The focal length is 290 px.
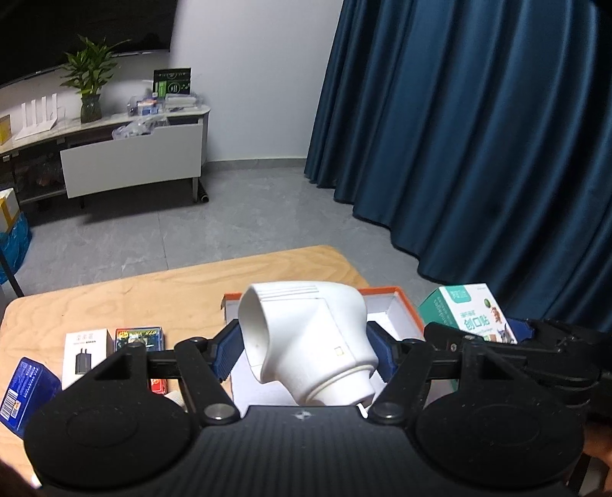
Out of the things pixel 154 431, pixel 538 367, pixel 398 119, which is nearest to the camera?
pixel 154 431

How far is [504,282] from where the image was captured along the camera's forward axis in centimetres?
82.2

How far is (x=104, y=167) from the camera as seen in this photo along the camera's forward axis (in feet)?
2.736

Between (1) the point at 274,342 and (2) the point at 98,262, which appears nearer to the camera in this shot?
(1) the point at 274,342

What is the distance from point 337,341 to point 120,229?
1180 millimetres

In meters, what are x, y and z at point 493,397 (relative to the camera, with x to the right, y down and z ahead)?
(0.048, 0.034, 0.054)

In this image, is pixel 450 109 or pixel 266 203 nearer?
pixel 450 109

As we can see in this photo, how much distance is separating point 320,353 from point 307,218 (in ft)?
4.002

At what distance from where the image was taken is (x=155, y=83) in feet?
3.278

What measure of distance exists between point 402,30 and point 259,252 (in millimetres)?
1155

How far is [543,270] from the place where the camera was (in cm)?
62.7

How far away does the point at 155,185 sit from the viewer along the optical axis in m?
1.306

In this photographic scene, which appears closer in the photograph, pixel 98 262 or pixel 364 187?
pixel 98 262

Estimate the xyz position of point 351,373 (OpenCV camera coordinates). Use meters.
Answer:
(0.019, 0.044, 0.105)

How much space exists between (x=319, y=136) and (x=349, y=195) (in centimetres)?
38.6

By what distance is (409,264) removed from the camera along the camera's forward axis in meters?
1.162

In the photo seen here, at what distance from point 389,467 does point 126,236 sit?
1.182 m

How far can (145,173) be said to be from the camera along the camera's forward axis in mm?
950

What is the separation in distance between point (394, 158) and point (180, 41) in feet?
3.867

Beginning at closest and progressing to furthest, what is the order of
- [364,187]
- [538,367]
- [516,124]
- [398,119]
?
[538,367]
[516,124]
[398,119]
[364,187]

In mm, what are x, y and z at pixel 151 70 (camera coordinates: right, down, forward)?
(-740, -928, 1001)

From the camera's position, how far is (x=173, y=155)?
96.8cm

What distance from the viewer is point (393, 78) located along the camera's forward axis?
3.322 feet
